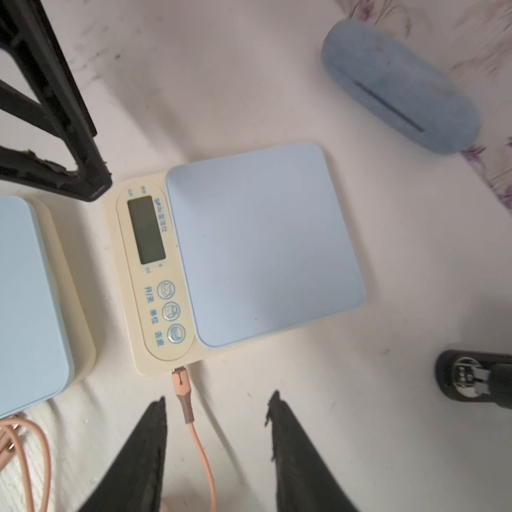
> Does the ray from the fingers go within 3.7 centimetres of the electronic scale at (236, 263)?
Yes
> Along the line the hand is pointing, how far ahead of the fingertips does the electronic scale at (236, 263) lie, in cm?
11.8
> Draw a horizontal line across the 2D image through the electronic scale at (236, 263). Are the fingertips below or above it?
Below
